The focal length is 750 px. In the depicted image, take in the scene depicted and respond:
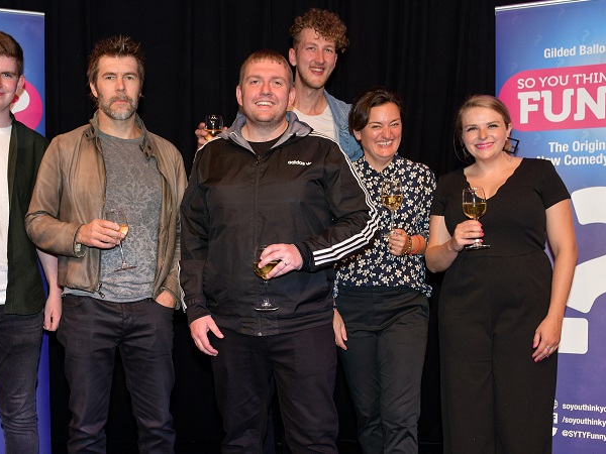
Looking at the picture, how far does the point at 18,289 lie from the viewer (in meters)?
3.16

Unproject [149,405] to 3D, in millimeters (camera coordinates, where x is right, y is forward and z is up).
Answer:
(-660, 3186, -768)

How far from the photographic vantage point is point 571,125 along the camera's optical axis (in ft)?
13.4

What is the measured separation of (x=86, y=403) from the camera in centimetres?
308

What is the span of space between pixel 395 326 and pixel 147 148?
4.45ft

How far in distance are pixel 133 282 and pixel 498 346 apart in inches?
61.1

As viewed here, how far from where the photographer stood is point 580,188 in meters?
4.13

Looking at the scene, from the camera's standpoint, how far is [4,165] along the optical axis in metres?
3.26

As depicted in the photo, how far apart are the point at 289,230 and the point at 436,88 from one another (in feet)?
7.57

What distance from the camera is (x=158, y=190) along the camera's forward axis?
3.23m

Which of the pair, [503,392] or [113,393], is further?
[113,393]

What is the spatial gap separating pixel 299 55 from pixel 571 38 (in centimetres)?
148

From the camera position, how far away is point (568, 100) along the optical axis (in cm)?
409

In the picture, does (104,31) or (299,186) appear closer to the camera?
(299,186)

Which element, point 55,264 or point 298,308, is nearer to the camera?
point 298,308

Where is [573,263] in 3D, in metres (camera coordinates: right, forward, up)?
(1.13, 3.18, -0.15)

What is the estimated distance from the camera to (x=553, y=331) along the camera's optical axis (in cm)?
310

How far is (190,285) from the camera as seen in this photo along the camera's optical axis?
295 centimetres

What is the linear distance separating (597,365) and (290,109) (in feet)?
7.02

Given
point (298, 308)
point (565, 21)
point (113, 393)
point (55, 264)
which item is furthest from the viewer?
point (113, 393)

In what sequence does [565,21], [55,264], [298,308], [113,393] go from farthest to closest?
[113,393] > [565,21] > [55,264] > [298,308]

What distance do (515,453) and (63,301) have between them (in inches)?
79.8

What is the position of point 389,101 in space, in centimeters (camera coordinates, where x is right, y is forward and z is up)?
(40, 353, 59)
